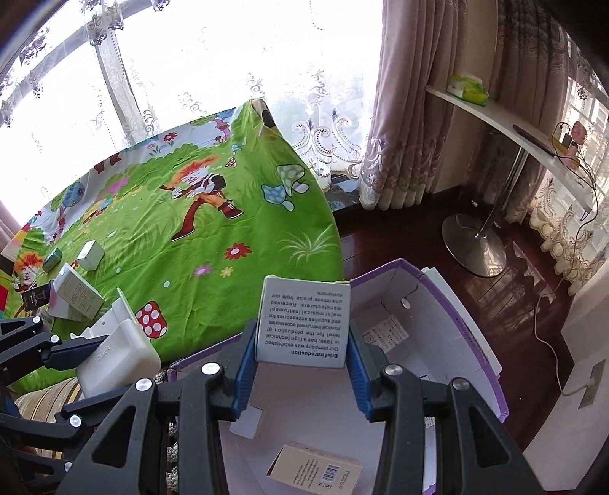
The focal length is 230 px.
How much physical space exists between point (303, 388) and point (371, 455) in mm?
136

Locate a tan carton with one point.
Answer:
[314,474]

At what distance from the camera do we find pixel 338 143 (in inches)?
36.48

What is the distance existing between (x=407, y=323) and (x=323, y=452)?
20.7 centimetres

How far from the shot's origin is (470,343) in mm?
201

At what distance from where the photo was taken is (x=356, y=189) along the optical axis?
1.136 meters

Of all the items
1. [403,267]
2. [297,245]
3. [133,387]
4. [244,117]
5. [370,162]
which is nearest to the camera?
[133,387]

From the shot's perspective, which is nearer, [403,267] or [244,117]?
[403,267]

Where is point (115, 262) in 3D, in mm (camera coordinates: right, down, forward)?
(-317, -2, 313)

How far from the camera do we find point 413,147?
77.5 centimetres

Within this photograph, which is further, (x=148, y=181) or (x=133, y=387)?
(x=148, y=181)

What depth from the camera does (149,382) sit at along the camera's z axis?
65mm

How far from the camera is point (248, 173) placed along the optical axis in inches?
14.69

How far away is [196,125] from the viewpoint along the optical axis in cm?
54.4

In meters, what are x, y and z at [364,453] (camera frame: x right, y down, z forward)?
(0.084, 0.248, 0.225)

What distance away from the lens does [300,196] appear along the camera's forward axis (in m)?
0.318

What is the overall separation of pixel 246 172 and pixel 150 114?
479 mm

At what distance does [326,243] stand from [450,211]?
1245 mm
